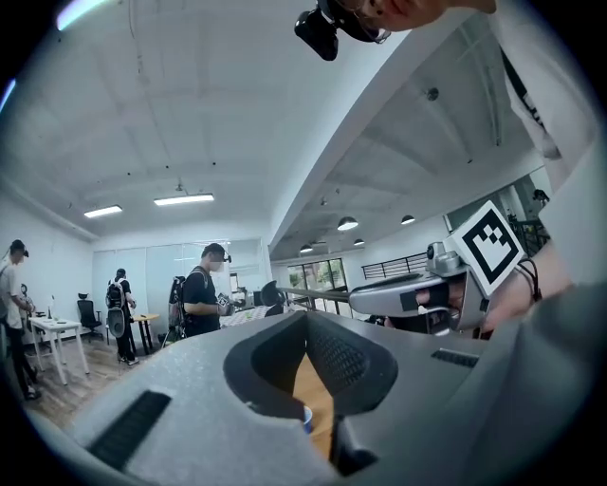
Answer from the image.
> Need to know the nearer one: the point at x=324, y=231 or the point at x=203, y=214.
point at x=203, y=214
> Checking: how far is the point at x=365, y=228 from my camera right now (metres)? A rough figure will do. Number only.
7.1
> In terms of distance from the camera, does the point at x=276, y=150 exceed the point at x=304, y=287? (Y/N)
N.
